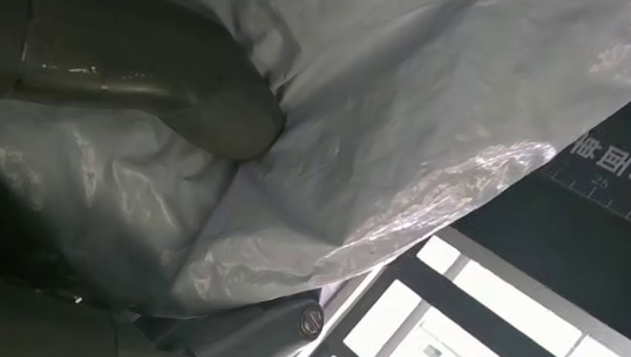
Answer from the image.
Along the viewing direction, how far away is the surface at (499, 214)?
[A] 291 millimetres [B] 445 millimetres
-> [A] 291 millimetres
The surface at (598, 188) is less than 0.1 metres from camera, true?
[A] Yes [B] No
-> [B] No
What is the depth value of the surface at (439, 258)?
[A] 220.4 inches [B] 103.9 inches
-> [B] 103.9 inches
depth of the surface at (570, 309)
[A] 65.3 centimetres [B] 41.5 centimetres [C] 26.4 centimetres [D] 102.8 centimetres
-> [C] 26.4 centimetres
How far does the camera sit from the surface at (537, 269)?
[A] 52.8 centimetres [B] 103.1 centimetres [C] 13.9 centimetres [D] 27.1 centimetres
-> [D] 27.1 centimetres
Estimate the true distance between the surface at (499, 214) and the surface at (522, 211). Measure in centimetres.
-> 1.2 centimetres
